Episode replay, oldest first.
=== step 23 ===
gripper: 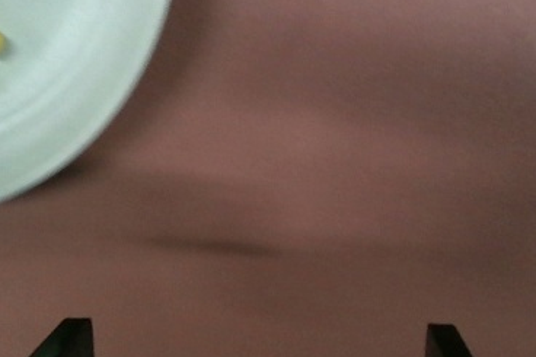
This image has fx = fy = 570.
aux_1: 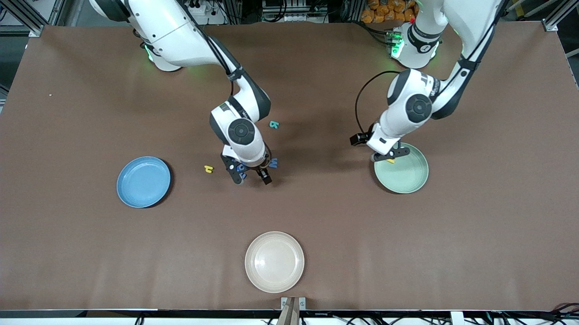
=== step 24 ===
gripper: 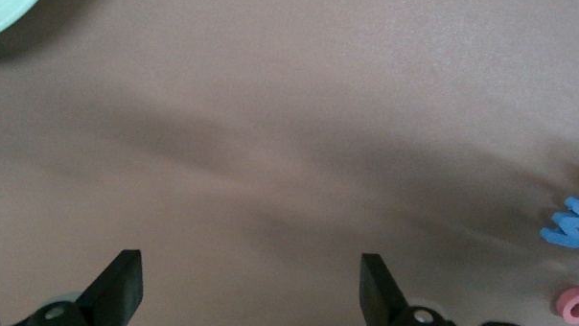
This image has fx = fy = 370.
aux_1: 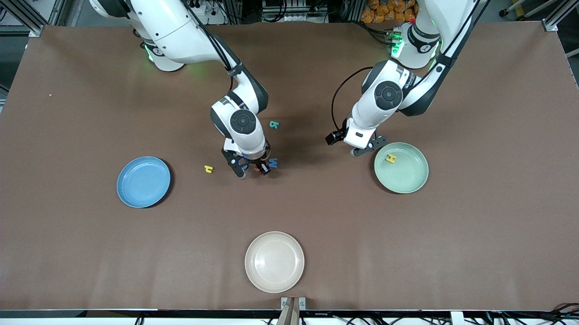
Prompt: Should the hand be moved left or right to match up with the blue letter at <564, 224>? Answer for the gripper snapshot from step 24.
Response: Right.

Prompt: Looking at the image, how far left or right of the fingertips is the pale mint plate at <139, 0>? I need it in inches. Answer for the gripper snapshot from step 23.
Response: 1.4 in left.

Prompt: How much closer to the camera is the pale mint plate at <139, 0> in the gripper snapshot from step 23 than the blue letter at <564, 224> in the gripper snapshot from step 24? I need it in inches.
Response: 4.3 in.

